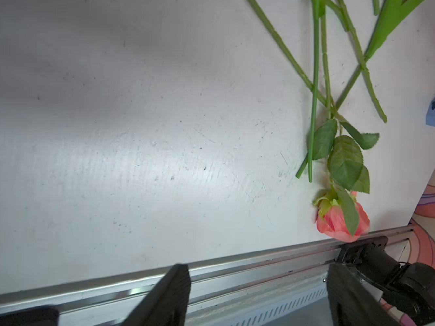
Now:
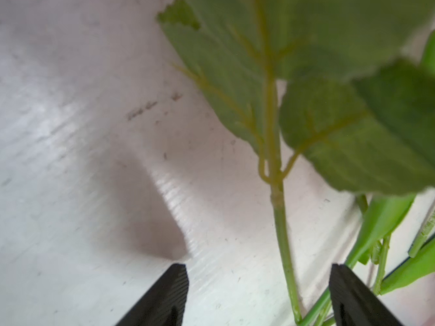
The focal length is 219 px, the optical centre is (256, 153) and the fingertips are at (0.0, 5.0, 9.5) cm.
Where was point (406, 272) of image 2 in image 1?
[380, 29]
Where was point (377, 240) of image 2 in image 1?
out of view
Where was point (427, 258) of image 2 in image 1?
[389, 8]
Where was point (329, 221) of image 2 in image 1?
[293, 8]
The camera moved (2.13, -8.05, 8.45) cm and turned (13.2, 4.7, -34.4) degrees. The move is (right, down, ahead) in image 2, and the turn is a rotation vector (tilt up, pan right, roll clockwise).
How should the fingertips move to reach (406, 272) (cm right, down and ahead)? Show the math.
Same point in image 1: (380, 29)
Lens distortion: small, but non-square pixels can throw off triangulation
Depth by eye ≈ 20.3 cm
Right of the camera ≈ 14.0 cm
Down from the camera ≈ 10.4 cm
Offset = (right, down, depth) − fingertips = (14.0, 10.4, 20.3) − (0.0, 5.0, 9.5) = (14.0, 5.4, 10.8) cm
Between the fingers? no
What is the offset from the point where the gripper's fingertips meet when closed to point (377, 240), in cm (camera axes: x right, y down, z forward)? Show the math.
Same point in image 1: out of view, so can't triangulate
Depth by eye ≈ 12.1 cm
Right of the camera ≈ 6.7 cm
Down from the camera ≈ 4.5 cm
Offset = (right, down, depth) − fingertips = (6.7, 4.5, 12.1) − (0.0, 5.0, 9.5) = (6.7, -0.5, 2.6) cm
Between the fingers? no
